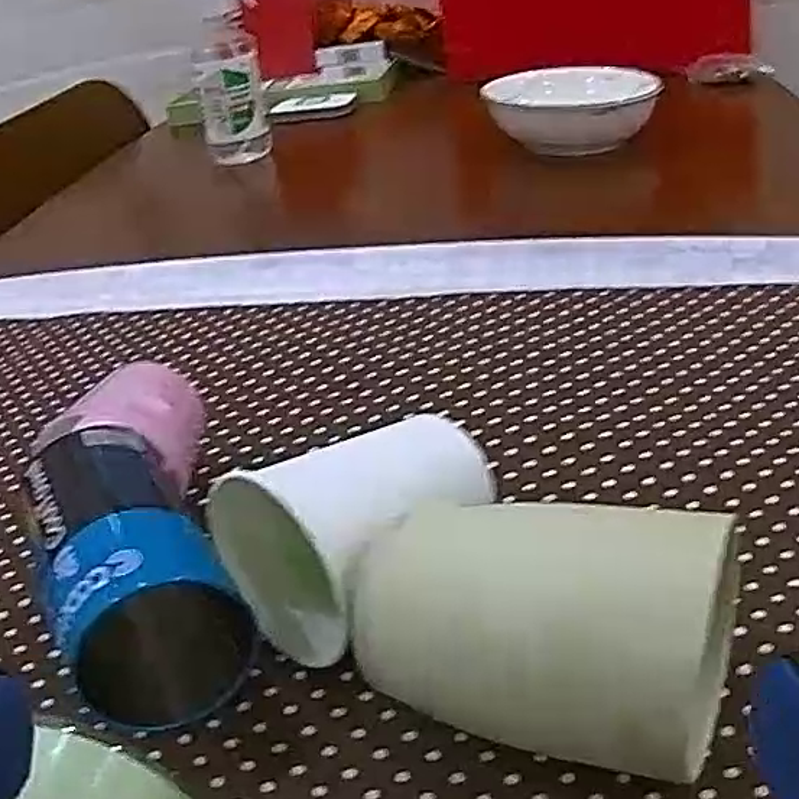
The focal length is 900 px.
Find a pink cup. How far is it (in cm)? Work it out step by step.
Position in the image: (142, 399)
Endpoints: (79, 400), (200, 439)
Size in the image = √((200 - 79)² + (439 - 400)²) = 127 px
Actual size ≈ 5.8 cm
Depth = focal length · actual size / size in the image = 900 · 5.8 / 127 = 41.1 cm
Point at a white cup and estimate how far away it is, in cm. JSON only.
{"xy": [295, 522], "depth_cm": 30.5}
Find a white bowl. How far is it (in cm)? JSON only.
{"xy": [559, 111], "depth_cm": 74.7}
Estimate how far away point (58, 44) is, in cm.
138.0
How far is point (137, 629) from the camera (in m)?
0.270
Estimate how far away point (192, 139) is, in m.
1.048
